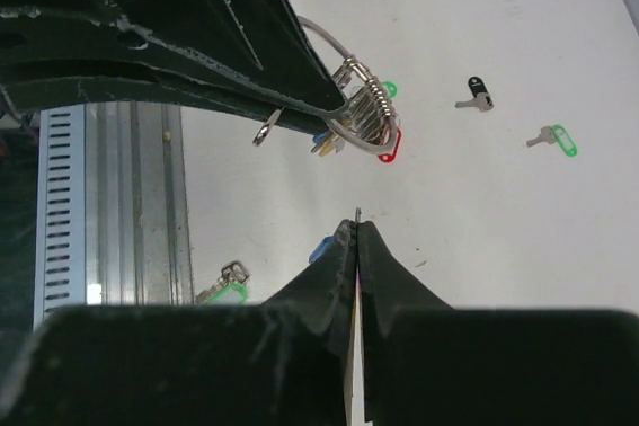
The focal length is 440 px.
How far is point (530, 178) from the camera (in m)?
0.554
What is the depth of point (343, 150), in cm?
49.8
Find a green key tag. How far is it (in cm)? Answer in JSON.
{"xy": [559, 133], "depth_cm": 59.1}
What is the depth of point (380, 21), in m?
0.573
